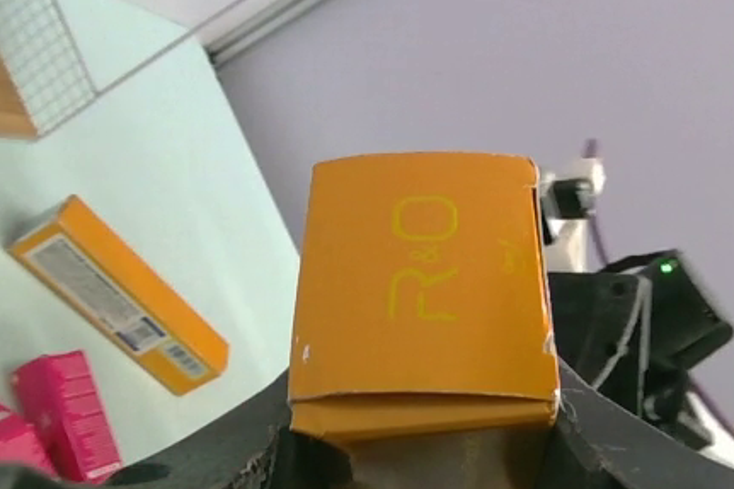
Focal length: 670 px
<question>Verify: width of the box seen at x=82, y=261 > 10 cm?</question>
<answer>Nope</answer>
<question>The pink carton seen at x=55, y=389 or the box seen at x=82, y=261: which one is farther away from the camera?</question>
<answer>The box</answer>
<question>The length of the box seen at x=82, y=261 is what?</question>
<answer>Around 18.6 cm</answer>
